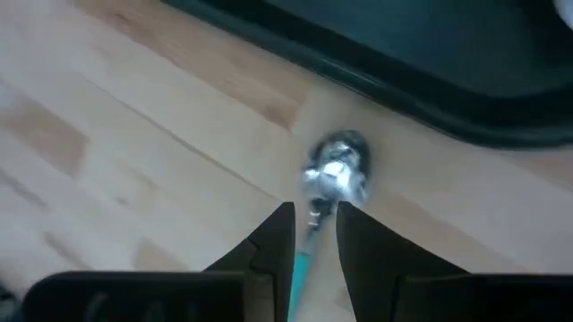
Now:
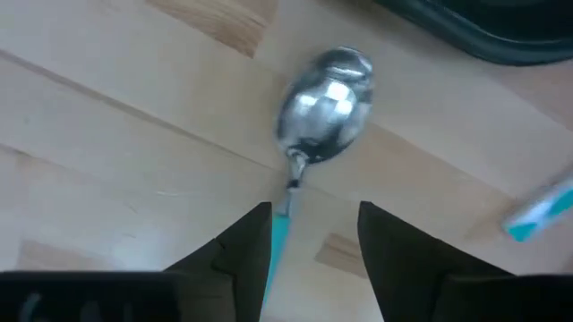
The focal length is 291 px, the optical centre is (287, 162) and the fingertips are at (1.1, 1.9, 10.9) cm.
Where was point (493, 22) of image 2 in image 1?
[471, 116]
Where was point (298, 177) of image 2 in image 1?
[316, 223]
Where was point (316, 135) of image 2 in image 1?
[327, 191]
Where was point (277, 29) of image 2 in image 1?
[307, 113]
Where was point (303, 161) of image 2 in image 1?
[319, 210]
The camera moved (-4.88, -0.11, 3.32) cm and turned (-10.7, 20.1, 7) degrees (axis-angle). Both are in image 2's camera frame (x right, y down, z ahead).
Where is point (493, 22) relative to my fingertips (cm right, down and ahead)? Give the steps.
Same point in image 1: (471, 116)
Lens distortion: small
Without the rotation = (471, 116) rotated by (10.7, -20.1, -7) degrees = (346, 53)
Shift in x = 346 − 493 = -147 px
Pixels from centre = 346 − 287 = 59 px
Depth = (focal length × move right − pixels from centre × move ahead) / shift = (291 × (-4.88) − 59 × 3.32) / (-147) = (-1420.08 − 195.88) / (-147) = -1615.96 / (-147) = 11.0 cm
Right of the camera ≈ 7.9 cm
Down from the camera ≈ -5.4 cm
Offset = (right, down, depth) − fingertips = (7.9, -5.4, 11.0) − (1.1, 1.9, 10.9) = (6.8, -7.3, 0.1) cm
Between the fingers? no
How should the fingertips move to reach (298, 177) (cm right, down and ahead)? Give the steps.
Same point in image 1: (316, 223)
Lens distortion: small
Without the rotation = (316, 223) rotated by (10.7, -20.1, -7) degrees = (217, 171)
Shift in x = 217 − 298 = -81 px
Pixels from centre = 217 − 287 = -70 px
Depth = (focal length × move right − pixels from centre × move ahead) / shift = (291 × (-4.88) − (-70) × 3.32) / (-81) = (-1420.08 − (-232.4)) / (-81) = -1187.68 / (-81) = 14.7 cm
Right of the camera = (x − centre x) × depth / focal length = (298 − 287) × 14.7 / 291 = 0.6 cm
Down from the camera = (y − centre y) × depth / focal length = (177 − 162) × 14.7 / 291 = 0.8 cm
Offset = (right, down, depth) − fingertips = (0.6, 0.8, 14.7) − (1.1, 1.9, 10.9) = (-0.5, -1.1, 3.8) cm
Between the fingers? no
